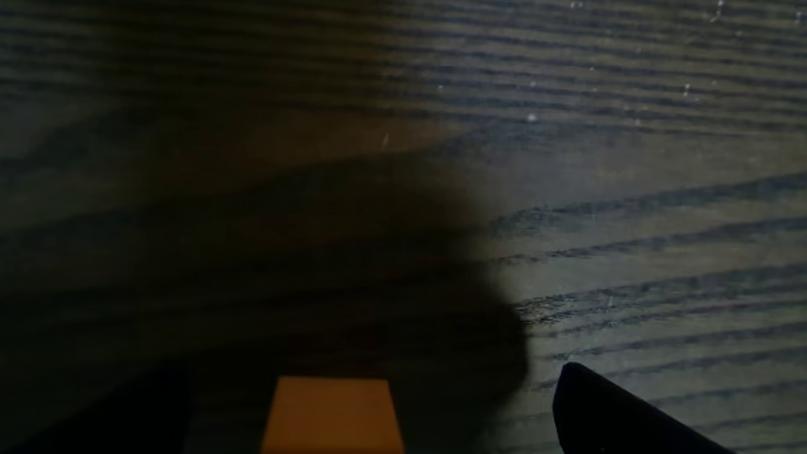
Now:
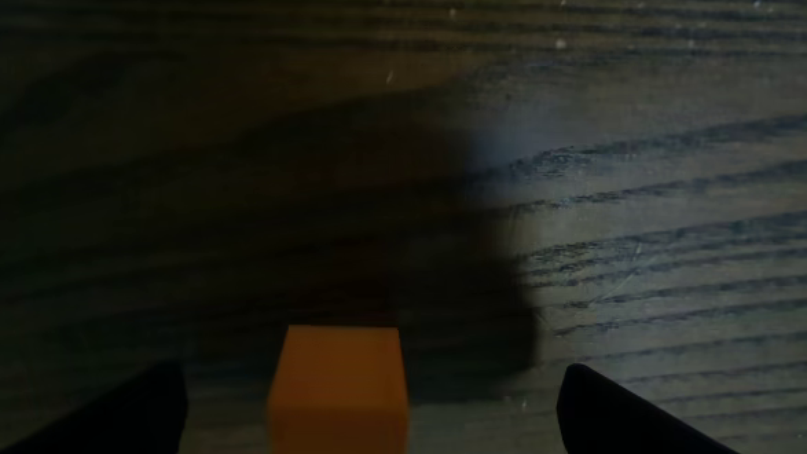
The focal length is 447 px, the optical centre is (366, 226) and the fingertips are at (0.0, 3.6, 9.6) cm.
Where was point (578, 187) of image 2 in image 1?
[552, 243]
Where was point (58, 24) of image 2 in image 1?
[89, 81]
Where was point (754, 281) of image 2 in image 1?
[714, 334]
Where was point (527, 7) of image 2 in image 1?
[502, 86]
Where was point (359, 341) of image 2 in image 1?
[353, 387]
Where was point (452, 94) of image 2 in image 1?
[440, 156]
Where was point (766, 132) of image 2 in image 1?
[707, 198]
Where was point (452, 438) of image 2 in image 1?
out of view
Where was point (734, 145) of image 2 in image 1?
[682, 208]
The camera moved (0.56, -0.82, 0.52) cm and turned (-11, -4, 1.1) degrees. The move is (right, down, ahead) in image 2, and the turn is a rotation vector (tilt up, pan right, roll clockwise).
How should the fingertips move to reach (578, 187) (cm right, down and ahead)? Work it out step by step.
Same point in image 1: (552, 243)
Lens distortion: small
Corrected for the turn = (552, 243) rotated by (11, 4, -1.1) degrees = (592, 152)
Shift in y = 152 − 187 = -35 px
Pixels from centre = 152 − 226 = -74 px
Depth = (focal length × move down − pixels from centre × move ahead) ÷ shift = (447 × (-0.82) − (-74) × 0.52) ÷ (-35) = (-366.54 − (-38.48)) ÷ (-35) = -328.06 ÷ (-35) = 9.4 cm
Right of the camera = (x − centre x) × depth ÷ focal length = (578 − 366) × 9.4 ÷ 447 = 4.5 cm
Down from the camera = (y − centre y) × depth ÷ focal length = (187 − 226) × 9.4 ÷ 447 = -0.8 cm
Offset = (right, down, depth) − fingertips = (4.5, -0.8, 9.4) − (0.0, 3.6, 9.6) = (4.5, -4.4, -0.2) cm
If I closed now, would that point be between the fingertips? no
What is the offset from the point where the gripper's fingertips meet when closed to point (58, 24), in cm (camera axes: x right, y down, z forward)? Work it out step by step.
Same point in image 1: (89, 81)
Lens distortion: small
Corrected for the turn = (89, 81) rotated by (11, 4, -1.1) degrees = (106, -7)
Shift in x = 106 − 58 = 48 px
Pixels from centre = 106 − 366 = -260 px
Depth = (focal length × move right − pixels from centre × move ahead) ÷ shift = (447 × 0.56 − (-260) × 0.52) ÷ 48 = (250.32 − (-135.2)) ÷ 48 = 385.52 ÷ 48 = 8.0 cm
Right of the camera = (x − centre x) × depth ÷ focal length = (58 − 366) × 8.0 ÷ 447 = -5.5 cm
Down from the camera = (y − centre y) × depth ÷ focal length = (24 − 226) × 8.0 ÷ 447 = -3.6 cm
Offset = (right, down, depth) − fingertips = (-5.5, -3.6, 8.0) − (0.0, 3.6, 9.6) = (-5.5, -7.2, -1.6) cm
If I closed now, would that point be between the fingertips? no
